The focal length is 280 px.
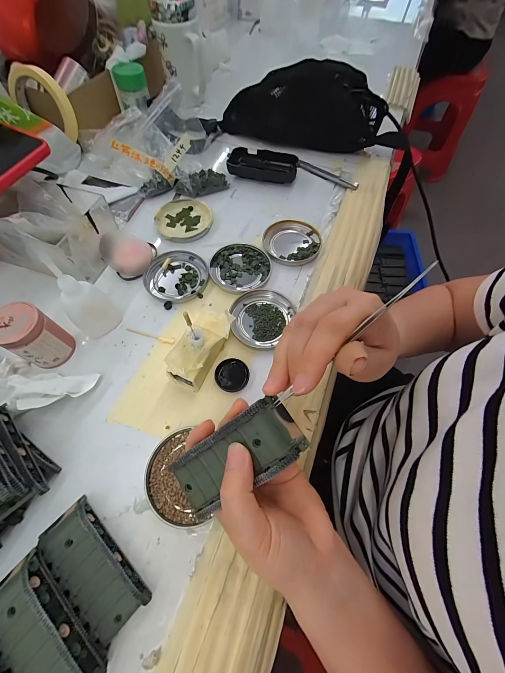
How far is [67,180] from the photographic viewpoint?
0.42 m

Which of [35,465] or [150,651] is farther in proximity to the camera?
[35,465]

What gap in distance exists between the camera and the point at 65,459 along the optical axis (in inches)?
10.26

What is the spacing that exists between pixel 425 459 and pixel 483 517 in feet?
0.17

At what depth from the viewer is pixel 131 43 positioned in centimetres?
48.7

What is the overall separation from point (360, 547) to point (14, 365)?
0.42m

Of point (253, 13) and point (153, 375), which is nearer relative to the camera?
point (153, 375)

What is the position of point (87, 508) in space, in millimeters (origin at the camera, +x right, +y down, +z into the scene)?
(-139, 145, 234)

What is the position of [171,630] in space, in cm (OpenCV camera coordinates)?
(-6.1, 22.0, 20.7)

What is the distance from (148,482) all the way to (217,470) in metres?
0.10

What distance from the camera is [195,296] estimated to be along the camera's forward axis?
0.34 m

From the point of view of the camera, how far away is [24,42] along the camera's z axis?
17.50 inches

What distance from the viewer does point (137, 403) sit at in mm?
283

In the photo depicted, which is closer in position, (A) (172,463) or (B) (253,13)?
(A) (172,463)

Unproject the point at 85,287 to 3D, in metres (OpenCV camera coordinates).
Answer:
(-0.164, -0.049, 0.271)

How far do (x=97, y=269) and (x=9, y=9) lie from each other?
0.45 metres

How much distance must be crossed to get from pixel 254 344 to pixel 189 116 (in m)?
0.48

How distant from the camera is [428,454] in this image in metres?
0.22

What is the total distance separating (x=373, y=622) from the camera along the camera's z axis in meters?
0.20

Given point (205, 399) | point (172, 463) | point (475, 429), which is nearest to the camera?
point (475, 429)

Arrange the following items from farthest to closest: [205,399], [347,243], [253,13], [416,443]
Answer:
[253,13], [347,243], [205,399], [416,443]

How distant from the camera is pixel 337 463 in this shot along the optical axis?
368 mm

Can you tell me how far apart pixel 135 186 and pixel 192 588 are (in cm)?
49.7
